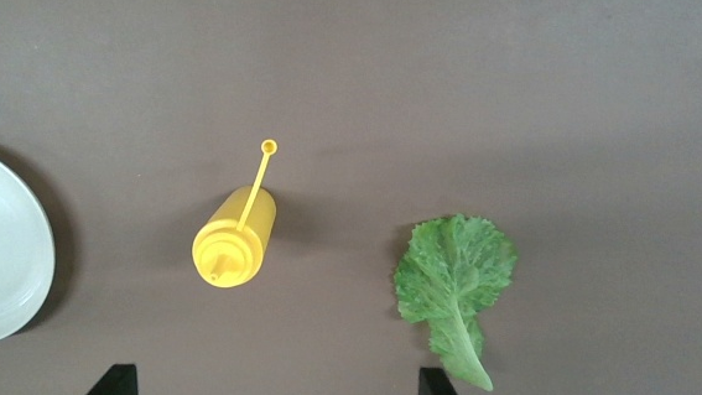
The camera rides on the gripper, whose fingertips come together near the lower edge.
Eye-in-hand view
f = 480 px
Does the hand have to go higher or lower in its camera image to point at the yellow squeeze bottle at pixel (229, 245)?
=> up
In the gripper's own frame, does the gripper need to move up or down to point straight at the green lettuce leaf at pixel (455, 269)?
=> down
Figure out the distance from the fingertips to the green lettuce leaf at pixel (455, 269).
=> 0.324 m
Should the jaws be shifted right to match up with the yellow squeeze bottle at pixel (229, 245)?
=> nope
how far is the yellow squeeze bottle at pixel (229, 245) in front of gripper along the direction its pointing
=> 0.148 m
